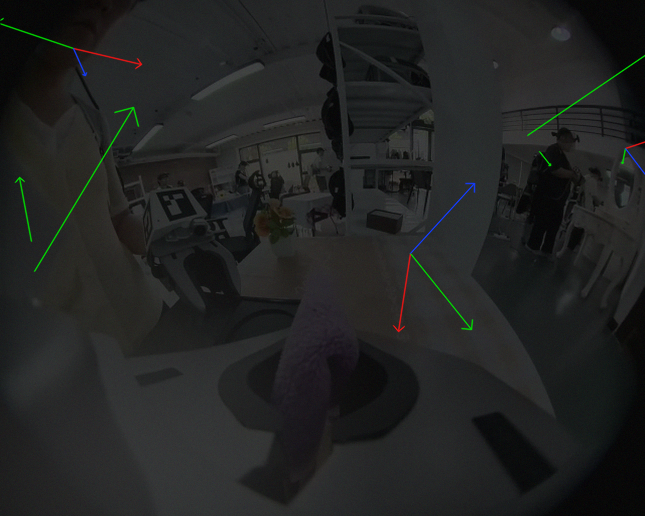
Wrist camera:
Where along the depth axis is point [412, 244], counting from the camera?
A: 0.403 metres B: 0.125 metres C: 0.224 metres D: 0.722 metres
A
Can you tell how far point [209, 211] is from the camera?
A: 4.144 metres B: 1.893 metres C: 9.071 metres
B
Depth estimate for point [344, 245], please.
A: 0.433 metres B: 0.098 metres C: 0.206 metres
A
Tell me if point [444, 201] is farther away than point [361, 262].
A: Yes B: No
A
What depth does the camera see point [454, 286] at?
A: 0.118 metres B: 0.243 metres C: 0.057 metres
B
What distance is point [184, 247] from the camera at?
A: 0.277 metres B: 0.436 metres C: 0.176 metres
C
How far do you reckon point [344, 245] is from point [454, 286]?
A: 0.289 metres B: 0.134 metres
A
